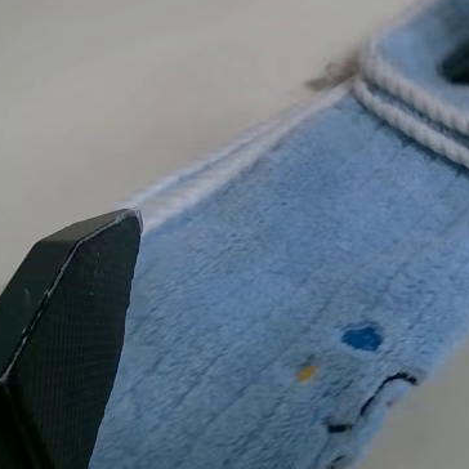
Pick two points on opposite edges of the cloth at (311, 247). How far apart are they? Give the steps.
True size ≈ 10.7 cm
Endpoints: (211, 157), (439, 362)
Apparent size = √((439 - 211)² + (362 - 157)²) = 307 px
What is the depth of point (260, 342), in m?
0.140
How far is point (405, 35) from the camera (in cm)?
25.2
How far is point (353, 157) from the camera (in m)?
0.199
